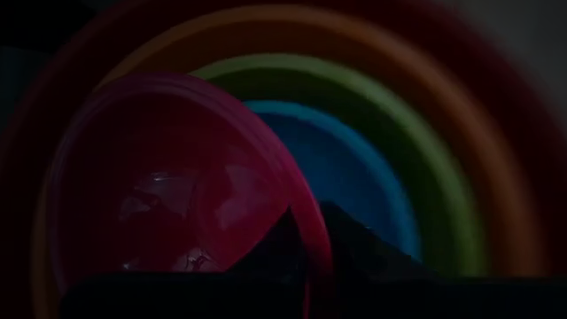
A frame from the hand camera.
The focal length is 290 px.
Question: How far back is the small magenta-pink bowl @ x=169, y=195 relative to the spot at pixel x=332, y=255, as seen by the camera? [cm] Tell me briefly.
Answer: Depth difference is 5.1 cm.

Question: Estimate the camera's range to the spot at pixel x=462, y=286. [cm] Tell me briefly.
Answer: 3.4 cm or so.

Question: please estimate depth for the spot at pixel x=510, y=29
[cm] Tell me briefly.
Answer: I'd estimate 20.3 cm.

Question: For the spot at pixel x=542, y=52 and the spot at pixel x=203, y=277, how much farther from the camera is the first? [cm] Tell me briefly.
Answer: 16.3 cm.

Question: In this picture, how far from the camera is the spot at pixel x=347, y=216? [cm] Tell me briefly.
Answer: About 8.8 cm.

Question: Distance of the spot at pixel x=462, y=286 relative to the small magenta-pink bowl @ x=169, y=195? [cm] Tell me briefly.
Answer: Around 11.9 cm.

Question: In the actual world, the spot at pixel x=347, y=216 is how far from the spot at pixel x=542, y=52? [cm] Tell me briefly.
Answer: approx 21.6 cm

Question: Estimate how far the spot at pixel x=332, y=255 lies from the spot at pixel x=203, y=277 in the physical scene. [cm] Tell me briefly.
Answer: Approximately 4.9 cm.

